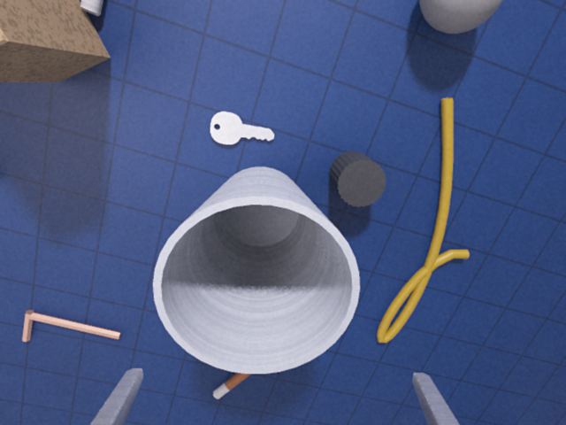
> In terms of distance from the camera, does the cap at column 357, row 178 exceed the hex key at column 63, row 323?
no
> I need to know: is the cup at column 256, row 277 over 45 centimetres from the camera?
no
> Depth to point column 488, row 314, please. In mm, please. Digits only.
271
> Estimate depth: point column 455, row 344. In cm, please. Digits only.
28.0
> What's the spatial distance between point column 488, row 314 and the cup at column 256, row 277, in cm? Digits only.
19.1
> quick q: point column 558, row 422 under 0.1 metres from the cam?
no
